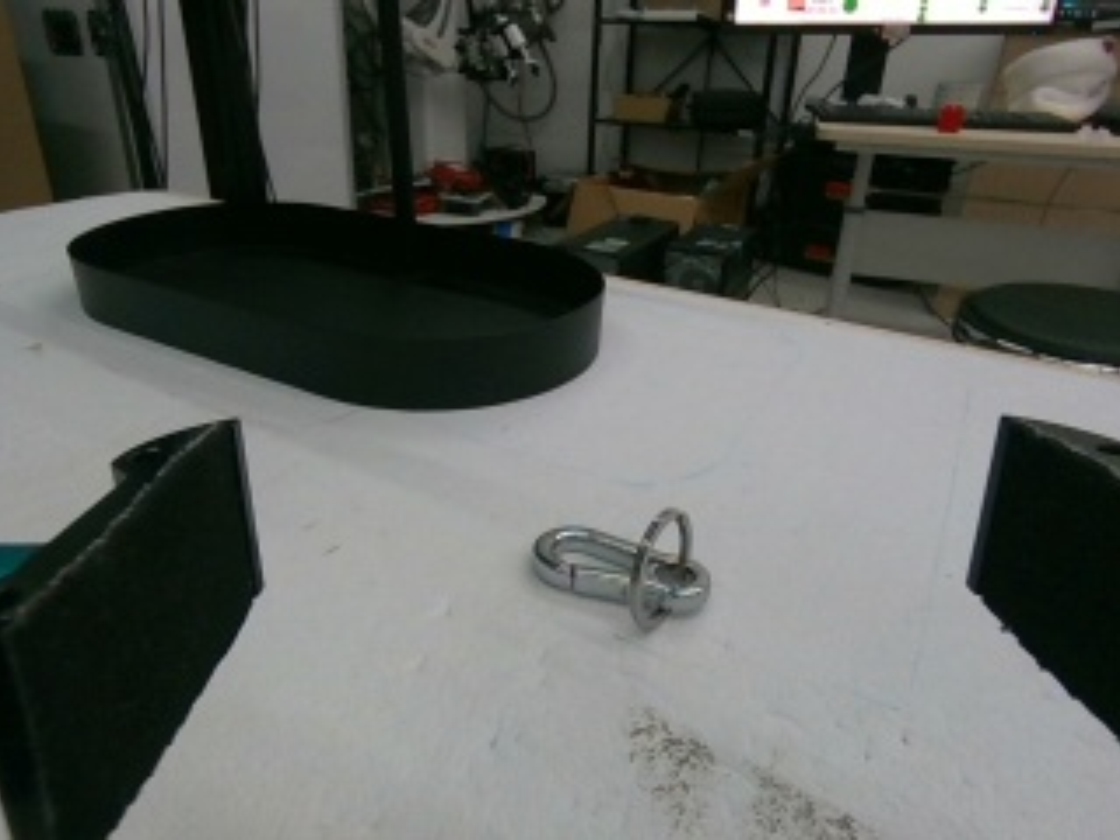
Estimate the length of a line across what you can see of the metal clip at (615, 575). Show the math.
Real span ≈ 3.7 cm
Edge pixels: (555, 586), (693, 562)
Span in the image = √((693 − 555)² + (586 − 562)²) = 140 px
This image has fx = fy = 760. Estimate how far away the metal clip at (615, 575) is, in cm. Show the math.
Distance = focal length × real span ÷ span in the image = 760 × 3.7 ÷ 140 = 20.1 cm
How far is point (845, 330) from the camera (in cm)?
38.2
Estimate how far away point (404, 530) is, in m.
0.22
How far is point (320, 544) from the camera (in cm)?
21.5
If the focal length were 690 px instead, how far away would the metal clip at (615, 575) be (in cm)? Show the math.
Distance = focal length × real span ÷ span in the image = 690 × 3.7 ÷ 140 = 18.2 cm
